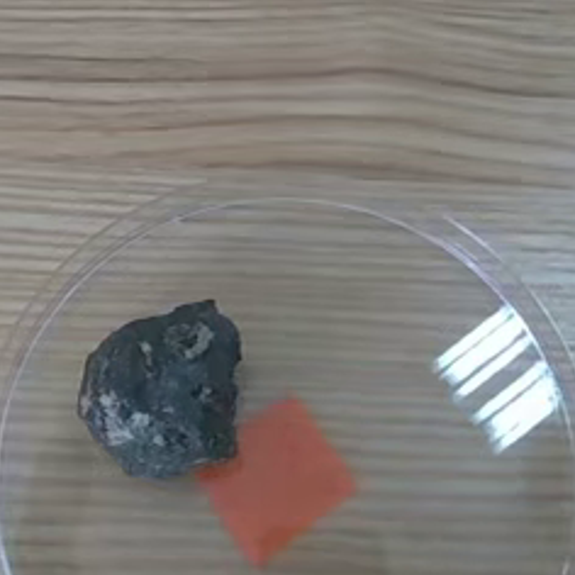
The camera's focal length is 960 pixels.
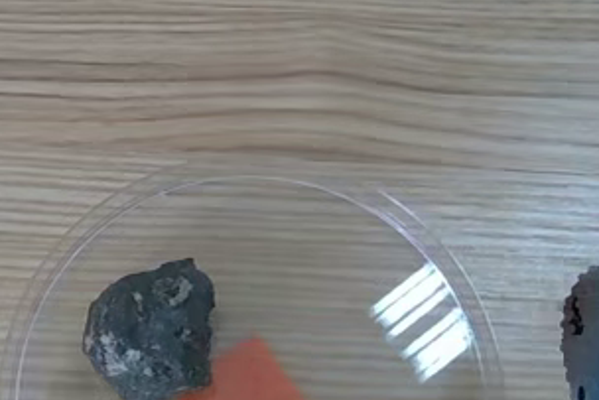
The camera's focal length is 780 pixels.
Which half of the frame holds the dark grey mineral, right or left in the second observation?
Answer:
left
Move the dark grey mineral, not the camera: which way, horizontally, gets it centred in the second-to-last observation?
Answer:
right
